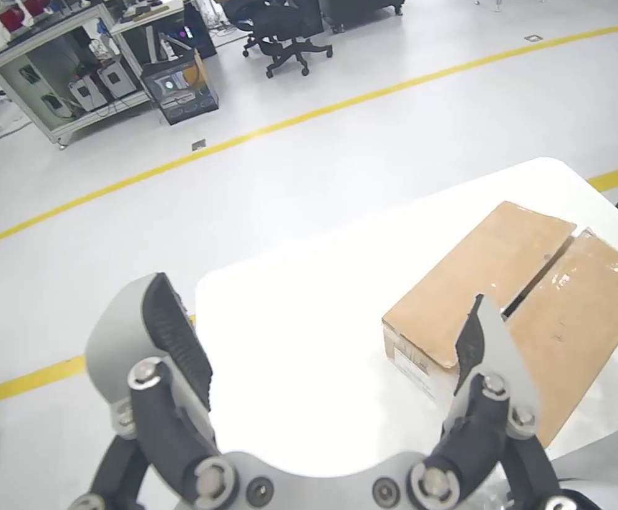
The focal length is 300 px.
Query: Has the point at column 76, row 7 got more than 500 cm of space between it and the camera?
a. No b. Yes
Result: a
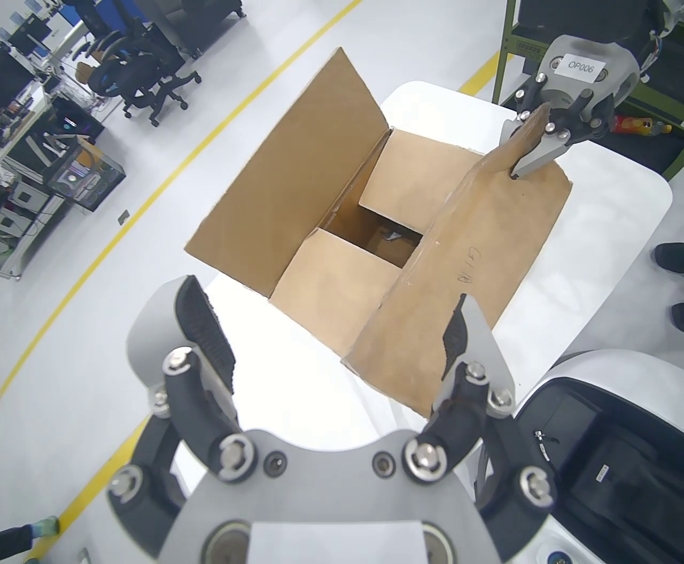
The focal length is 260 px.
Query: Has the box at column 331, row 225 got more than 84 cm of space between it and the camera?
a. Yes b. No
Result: b
